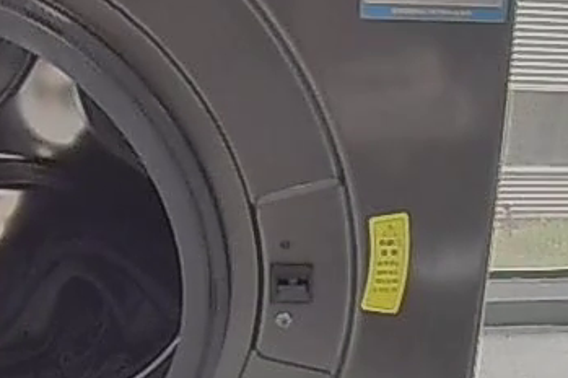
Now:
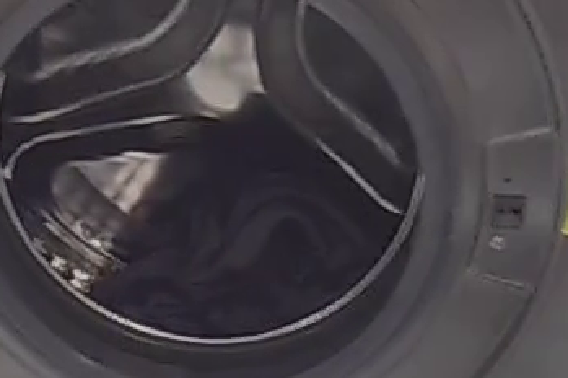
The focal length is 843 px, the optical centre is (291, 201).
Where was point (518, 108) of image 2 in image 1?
[290, 157]
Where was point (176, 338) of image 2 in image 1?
out of view
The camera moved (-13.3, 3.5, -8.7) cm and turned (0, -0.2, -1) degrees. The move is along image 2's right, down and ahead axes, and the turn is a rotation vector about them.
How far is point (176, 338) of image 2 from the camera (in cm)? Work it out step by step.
Match in image 1: out of view, so can't triangulate
Depth by eye: about 63.3 cm
